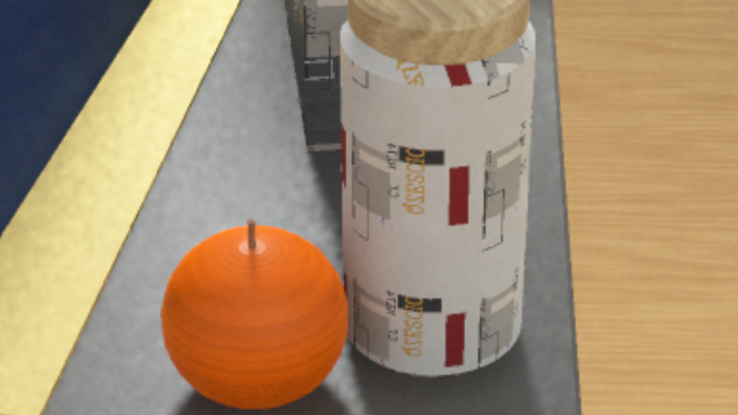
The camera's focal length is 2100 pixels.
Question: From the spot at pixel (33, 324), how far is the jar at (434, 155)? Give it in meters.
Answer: approximately 0.168 m

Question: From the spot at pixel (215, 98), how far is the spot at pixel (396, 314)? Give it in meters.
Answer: approximately 0.198 m

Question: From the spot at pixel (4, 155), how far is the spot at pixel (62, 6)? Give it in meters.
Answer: approximately 0.072 m

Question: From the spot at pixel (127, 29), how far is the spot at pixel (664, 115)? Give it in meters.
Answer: approximately 1.272 m

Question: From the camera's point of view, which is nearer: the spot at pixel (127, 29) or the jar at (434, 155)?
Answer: the jar at (434, 155)

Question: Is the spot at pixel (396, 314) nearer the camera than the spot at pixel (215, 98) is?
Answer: yes

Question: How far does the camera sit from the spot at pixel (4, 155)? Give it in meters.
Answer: approximately 0.765 m

